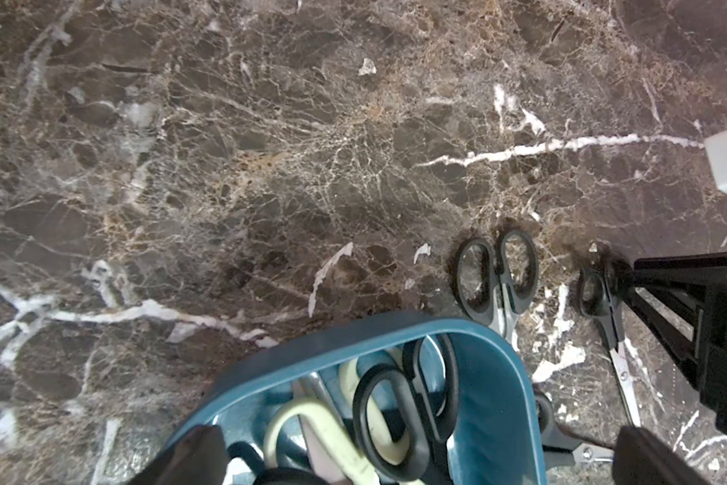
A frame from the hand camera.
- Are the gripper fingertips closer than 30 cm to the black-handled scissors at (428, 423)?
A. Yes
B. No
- A.
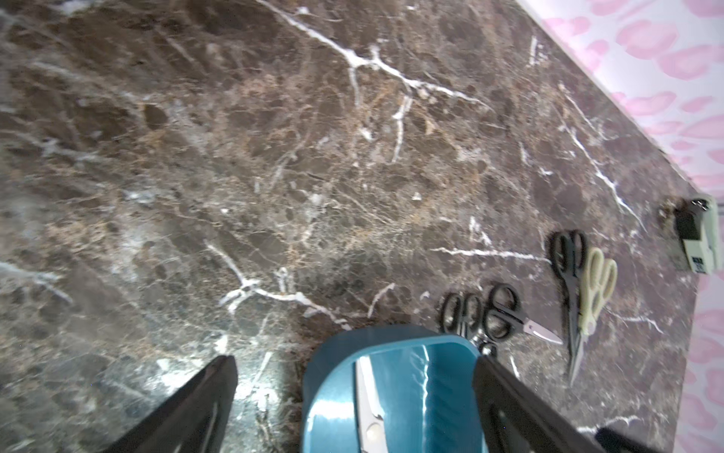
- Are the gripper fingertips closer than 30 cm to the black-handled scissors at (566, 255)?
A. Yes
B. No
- B.
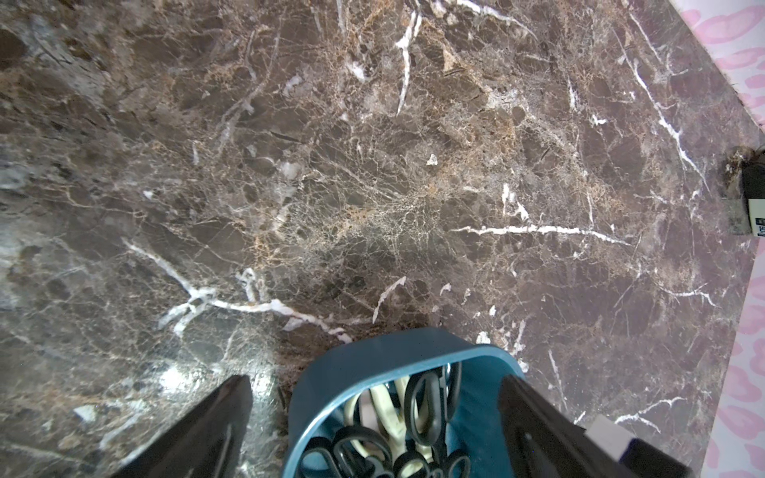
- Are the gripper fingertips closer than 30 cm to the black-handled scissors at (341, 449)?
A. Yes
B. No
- A.
